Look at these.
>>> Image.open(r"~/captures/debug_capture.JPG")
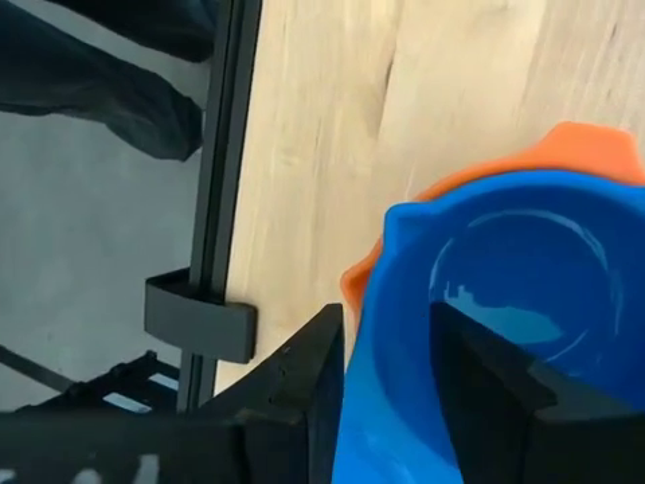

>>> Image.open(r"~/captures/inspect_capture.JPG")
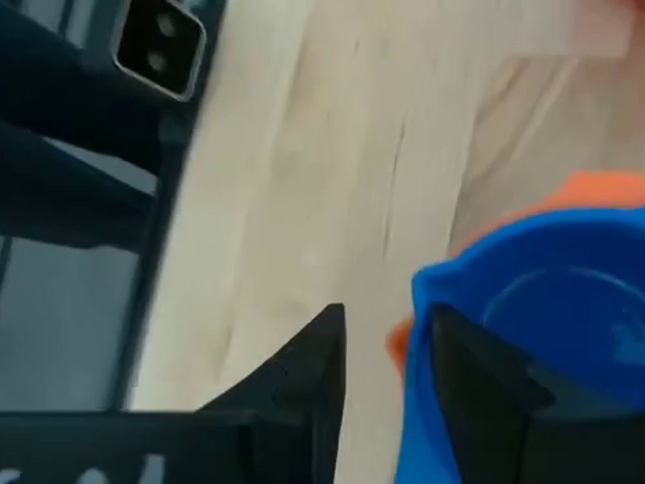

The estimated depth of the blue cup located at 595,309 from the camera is 12cm.
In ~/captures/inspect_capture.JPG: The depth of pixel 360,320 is 18cm.
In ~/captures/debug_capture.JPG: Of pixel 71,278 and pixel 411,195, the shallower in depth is pixel 411,195.
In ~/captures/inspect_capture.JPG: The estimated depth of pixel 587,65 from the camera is 15cm.
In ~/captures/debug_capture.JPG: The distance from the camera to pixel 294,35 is 17cm.
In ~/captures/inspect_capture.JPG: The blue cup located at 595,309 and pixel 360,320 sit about 9cm from each other.
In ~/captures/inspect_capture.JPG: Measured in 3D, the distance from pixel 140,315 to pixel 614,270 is 22cm.
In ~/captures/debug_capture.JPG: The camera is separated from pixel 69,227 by 146cm.
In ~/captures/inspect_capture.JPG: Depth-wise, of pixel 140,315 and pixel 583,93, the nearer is pixel 583,93.
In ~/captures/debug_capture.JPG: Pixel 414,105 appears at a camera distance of 15cm.
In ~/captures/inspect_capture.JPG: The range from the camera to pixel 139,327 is 24cm.
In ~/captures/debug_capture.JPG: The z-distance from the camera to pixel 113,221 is 138cm.
